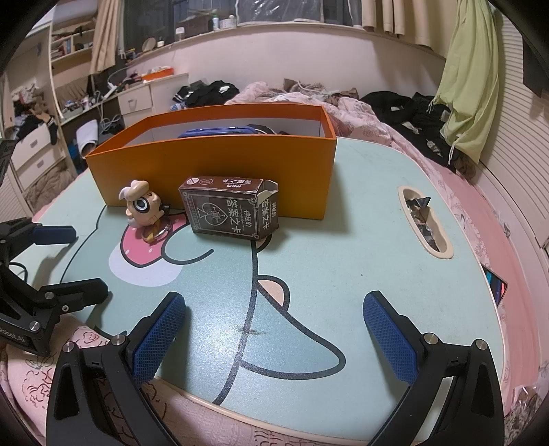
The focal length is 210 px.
Which side edge, right or left, would the cream figurine keychain leave the frame through if it took the longest horizontal path out?
right
Which side border of the image, left or right, has more space between it and the cream figurine keychain?
right
